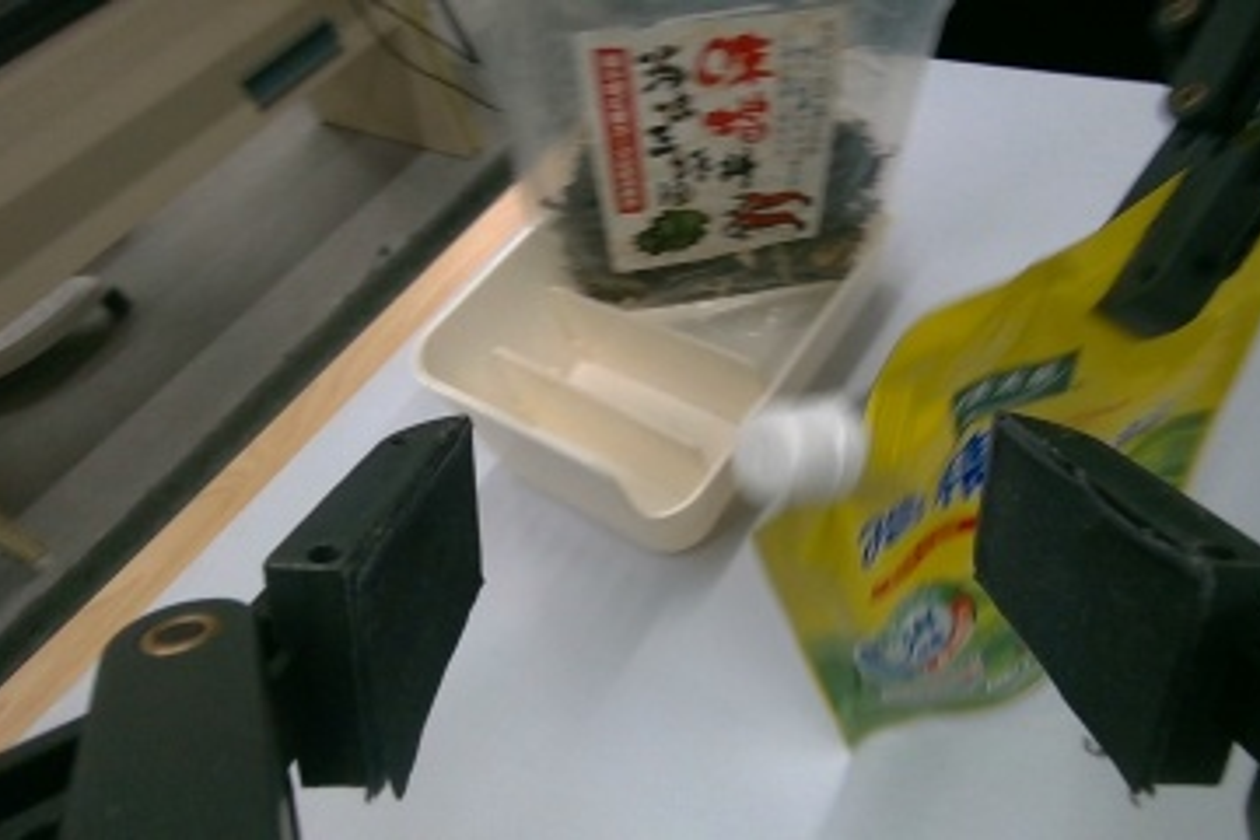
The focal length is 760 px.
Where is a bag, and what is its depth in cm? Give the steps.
Position in the image: (705, 148)
Edge pixels: (516, 154), (894, 154)
Apparent span = 894 - 516 = 378 px
Actual span ≈ 17.0 cm
Distance = focal length × actual span / apparent span = 760 × 17.0 / 378 = 34.2 cm
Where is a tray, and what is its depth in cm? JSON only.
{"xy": [610, 411], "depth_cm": 34.1}
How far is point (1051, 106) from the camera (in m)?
0.493
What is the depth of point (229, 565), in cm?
40.7
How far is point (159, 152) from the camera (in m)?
1.233
